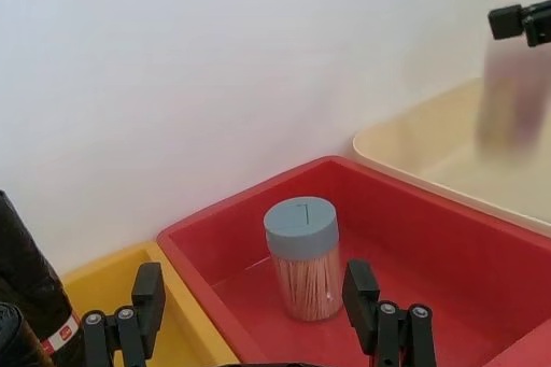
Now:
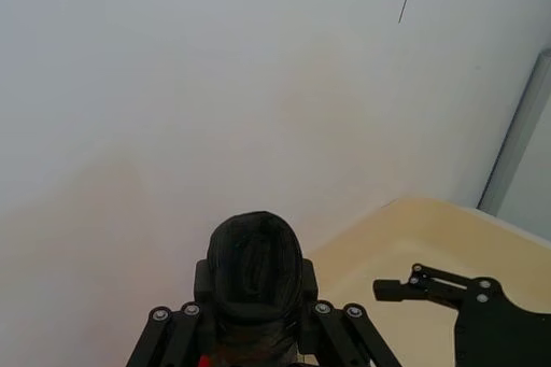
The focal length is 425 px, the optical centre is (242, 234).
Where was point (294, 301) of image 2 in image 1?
moved
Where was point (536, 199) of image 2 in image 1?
out of view
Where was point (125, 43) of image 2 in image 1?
out of view
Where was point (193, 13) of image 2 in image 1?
out of view
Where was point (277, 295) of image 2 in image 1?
moved
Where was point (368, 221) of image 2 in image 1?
[489, 74]
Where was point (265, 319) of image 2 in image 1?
moved
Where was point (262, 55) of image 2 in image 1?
out of view
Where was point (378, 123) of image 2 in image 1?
out of view
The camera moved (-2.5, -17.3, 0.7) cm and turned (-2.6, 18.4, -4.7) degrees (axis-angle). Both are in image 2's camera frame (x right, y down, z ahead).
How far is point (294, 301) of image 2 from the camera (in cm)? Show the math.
Match in image 1: it moved, so can't triangulate
Depth ≈ 15.9 cm
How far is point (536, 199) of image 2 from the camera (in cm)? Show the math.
Match in image 1: out of view, so can't triangulate
Depth ≈ 78.5 cm
